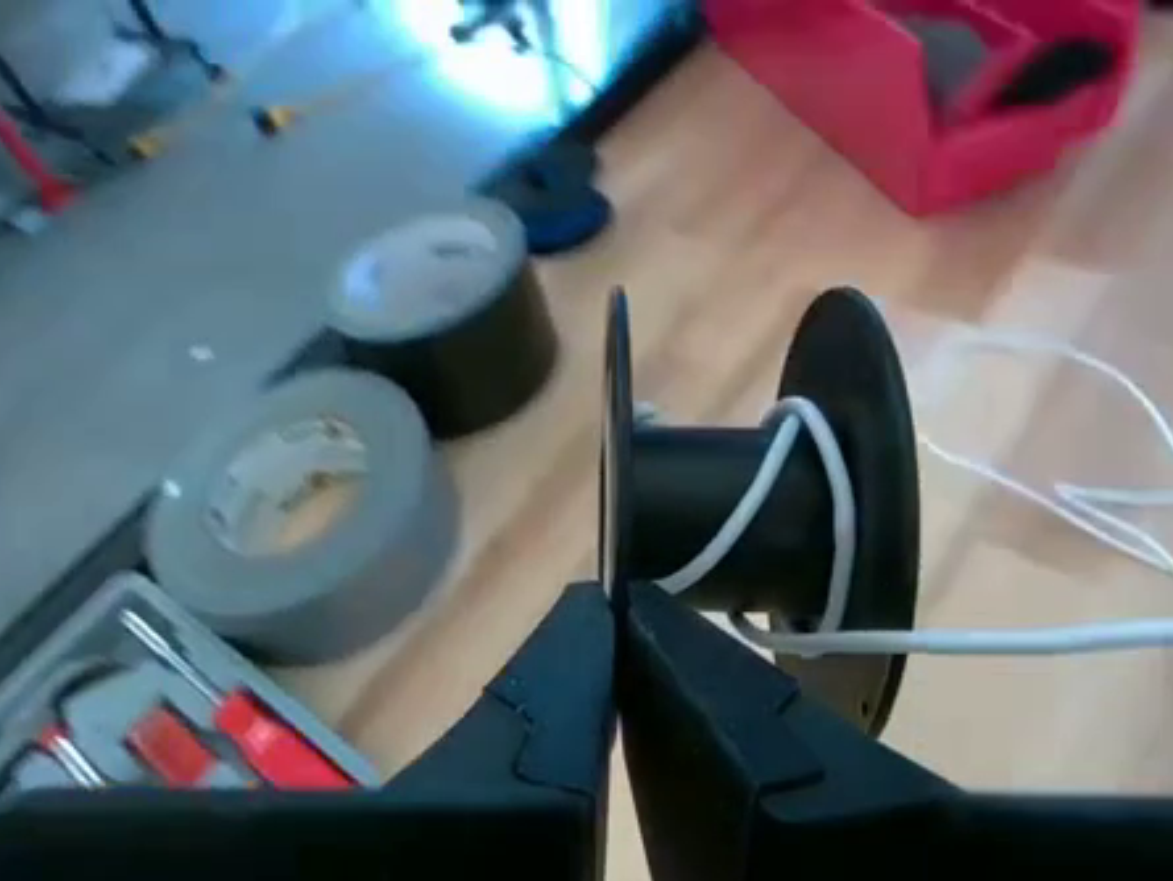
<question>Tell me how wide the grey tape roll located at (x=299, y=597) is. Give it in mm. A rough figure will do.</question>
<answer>127 mm</answer>
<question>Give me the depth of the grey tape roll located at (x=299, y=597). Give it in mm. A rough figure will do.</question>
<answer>345 mm</answer>
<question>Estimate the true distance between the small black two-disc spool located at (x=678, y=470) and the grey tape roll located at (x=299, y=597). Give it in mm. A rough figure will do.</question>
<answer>249 mm</answer>
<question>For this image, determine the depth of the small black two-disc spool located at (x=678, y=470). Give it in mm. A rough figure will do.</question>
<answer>128 mm</answer>
